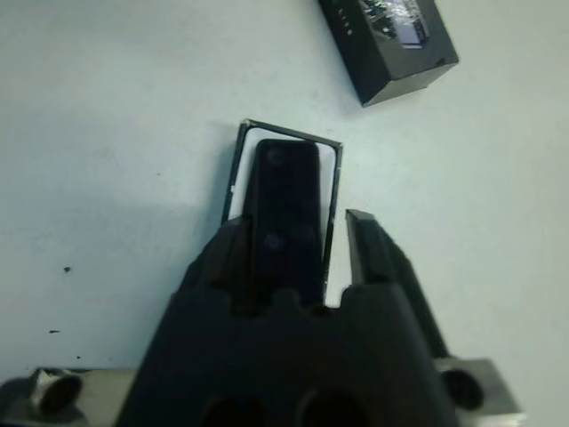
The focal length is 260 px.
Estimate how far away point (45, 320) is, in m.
0.107
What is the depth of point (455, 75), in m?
0.181
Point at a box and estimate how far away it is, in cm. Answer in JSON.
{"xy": [394, 44], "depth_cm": 13.6}
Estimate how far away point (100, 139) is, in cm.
11.8
